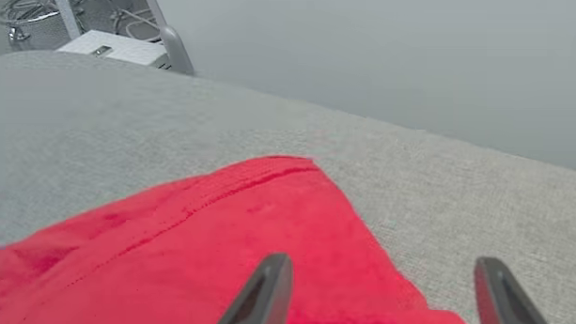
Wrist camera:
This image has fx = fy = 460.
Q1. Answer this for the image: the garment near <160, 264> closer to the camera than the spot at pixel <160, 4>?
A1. yes

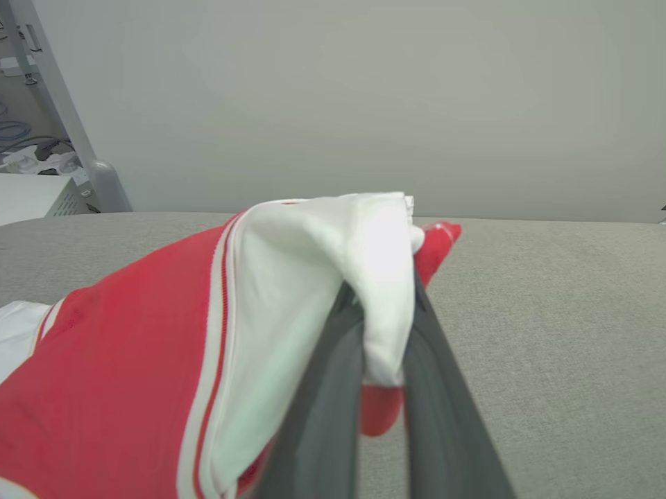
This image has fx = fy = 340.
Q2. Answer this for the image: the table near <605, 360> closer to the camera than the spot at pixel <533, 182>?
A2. yes

